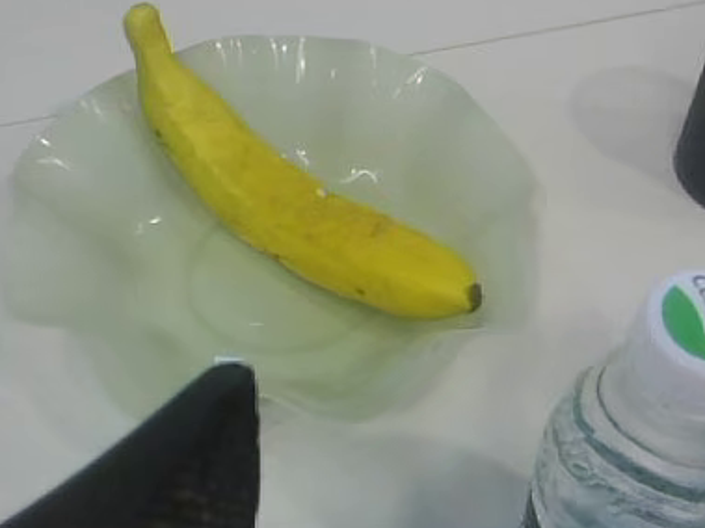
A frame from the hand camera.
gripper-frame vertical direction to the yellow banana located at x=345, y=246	down
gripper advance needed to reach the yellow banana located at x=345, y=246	25.6 cm
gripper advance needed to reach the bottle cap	8.3 cm
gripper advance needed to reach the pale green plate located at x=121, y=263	26.7 cm
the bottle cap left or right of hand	right
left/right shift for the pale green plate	left: 16.7 cm
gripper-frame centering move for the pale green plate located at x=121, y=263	left: 16.7 cm and down: 10.6 cm
